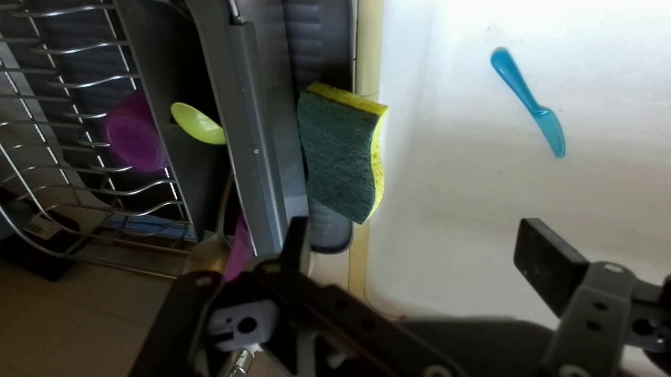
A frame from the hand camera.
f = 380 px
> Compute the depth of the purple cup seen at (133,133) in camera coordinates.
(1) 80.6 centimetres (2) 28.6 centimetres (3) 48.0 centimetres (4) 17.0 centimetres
(2) 28.6 centimetres
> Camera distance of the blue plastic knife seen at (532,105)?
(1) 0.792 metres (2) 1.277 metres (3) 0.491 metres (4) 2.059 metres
(3) 0.491 metres
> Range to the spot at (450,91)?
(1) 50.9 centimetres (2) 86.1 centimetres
(1) 50.9 centimetres
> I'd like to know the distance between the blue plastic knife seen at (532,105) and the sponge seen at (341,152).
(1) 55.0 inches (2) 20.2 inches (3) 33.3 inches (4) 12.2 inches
(4) 12.2 inches
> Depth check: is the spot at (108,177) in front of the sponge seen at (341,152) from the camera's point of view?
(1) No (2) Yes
(1) No
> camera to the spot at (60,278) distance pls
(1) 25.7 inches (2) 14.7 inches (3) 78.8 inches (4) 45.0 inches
(1) 25.7 inches
